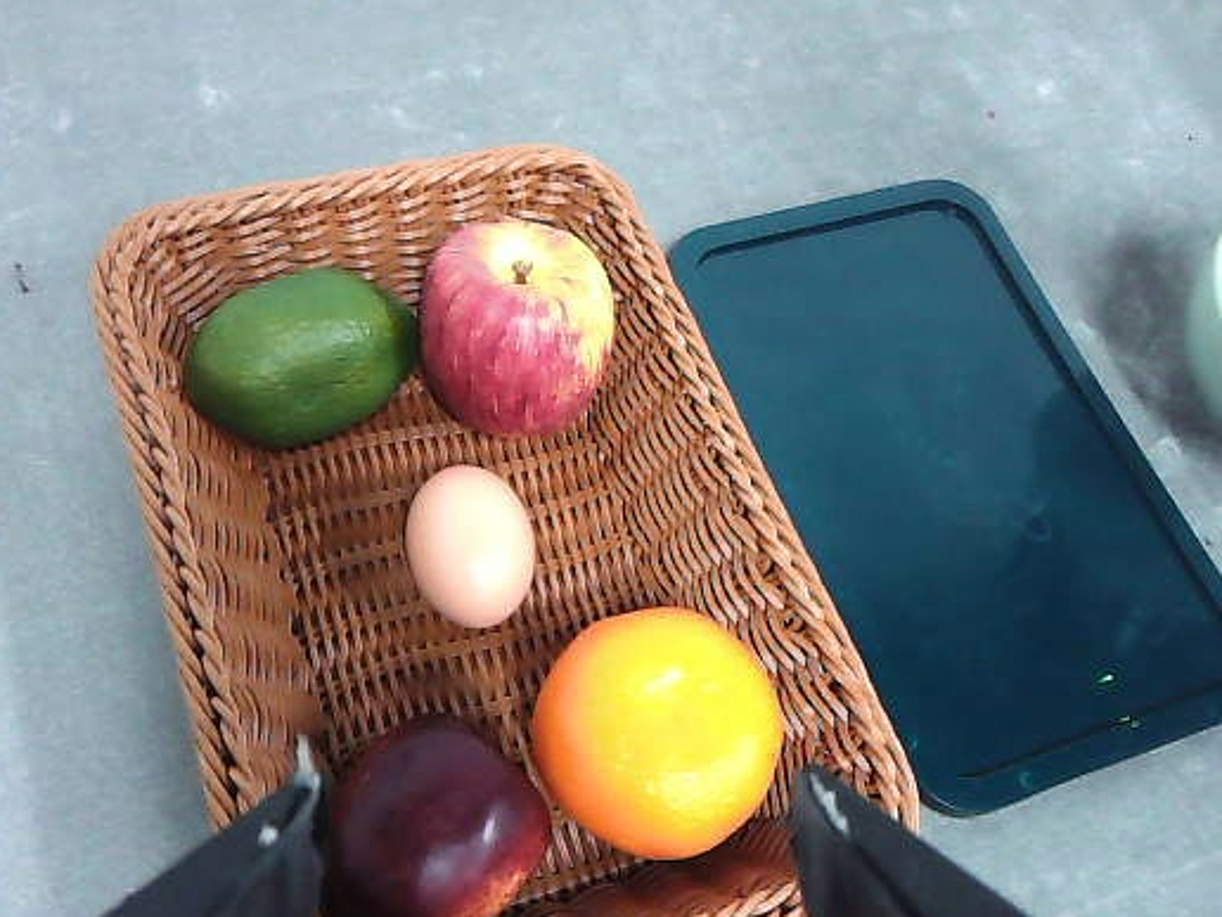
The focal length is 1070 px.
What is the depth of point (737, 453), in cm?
37.2
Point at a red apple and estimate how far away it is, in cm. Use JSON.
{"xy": [517, 313], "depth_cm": 36.2}
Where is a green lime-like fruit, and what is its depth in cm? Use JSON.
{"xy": [299, 356], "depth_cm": 36.6}
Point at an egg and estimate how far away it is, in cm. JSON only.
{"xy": [470, 539], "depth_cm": 35.8}
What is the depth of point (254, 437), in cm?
37.9
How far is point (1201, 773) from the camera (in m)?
0.41
